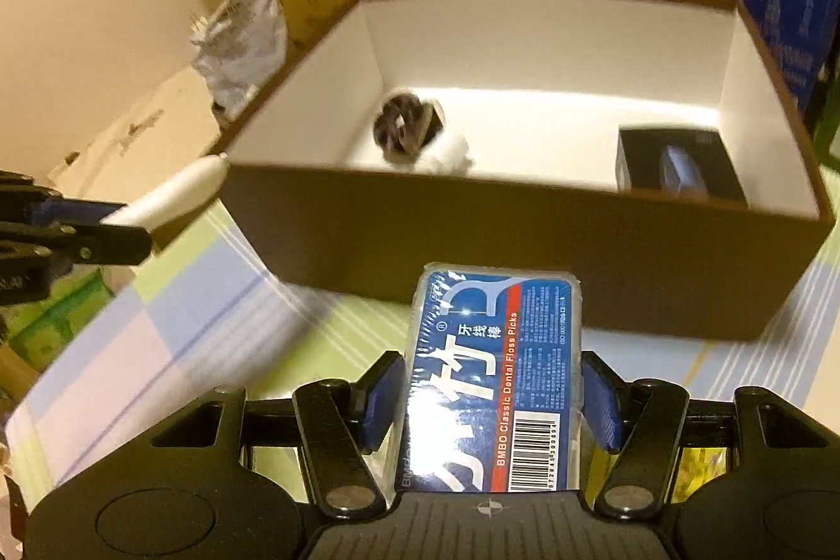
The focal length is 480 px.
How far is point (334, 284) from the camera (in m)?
0.303
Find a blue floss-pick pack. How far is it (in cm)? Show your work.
Pixel: (491, 380)
Edges: (408, 376), (580, 387)
Size in the image = √((580 − 408)² + (387 − 376)²) = 172 px
Actual size ≈ 4.4 cm
Distance = focal length × actual size ÷ size in the image = 480 × 4.4 ÷ 172 = 12.3 cm
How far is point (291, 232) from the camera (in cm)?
26.4
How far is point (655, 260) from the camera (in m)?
0.211
